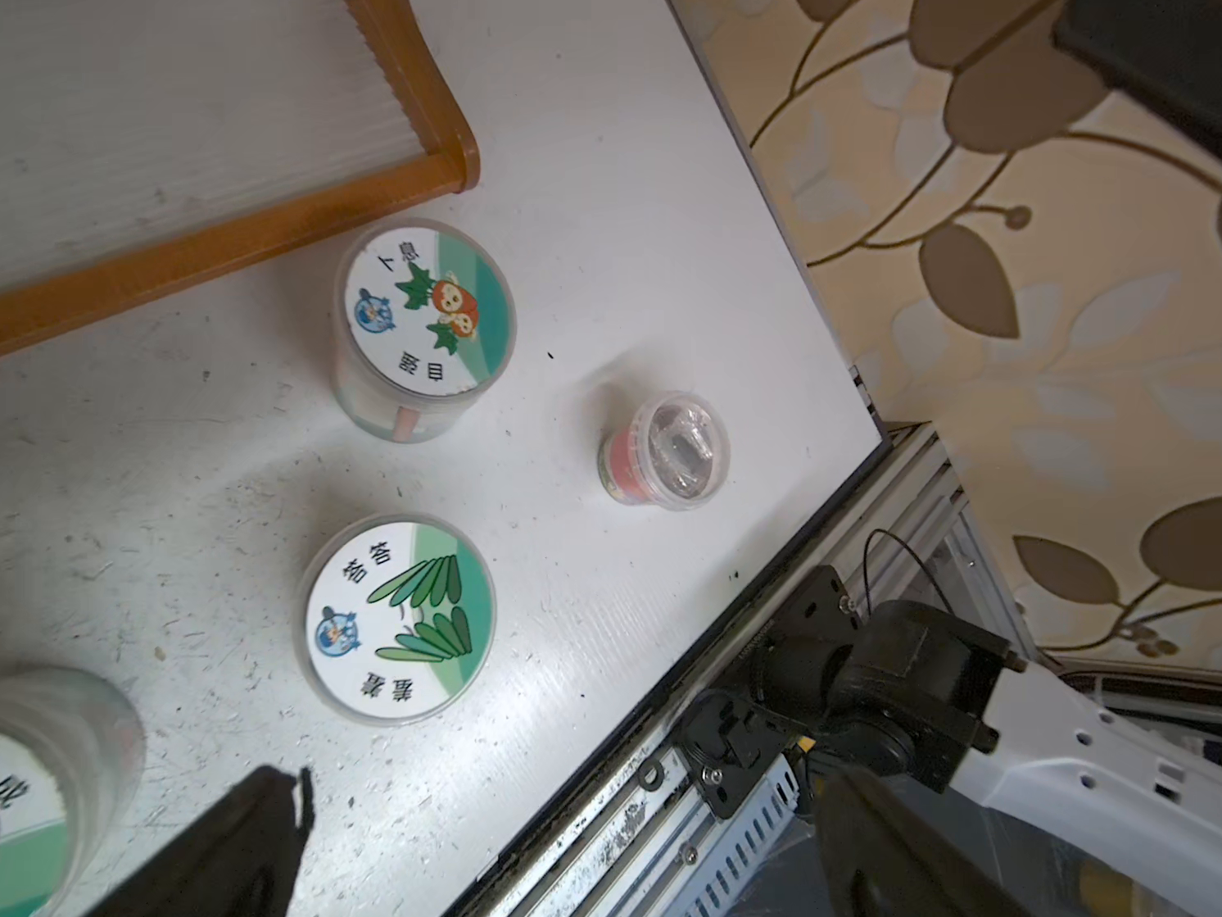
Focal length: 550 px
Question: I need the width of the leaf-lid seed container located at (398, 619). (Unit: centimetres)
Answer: About 7.7 centimetres.

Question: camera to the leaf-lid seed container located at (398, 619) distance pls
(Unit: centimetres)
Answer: About 22.7 centimetres.

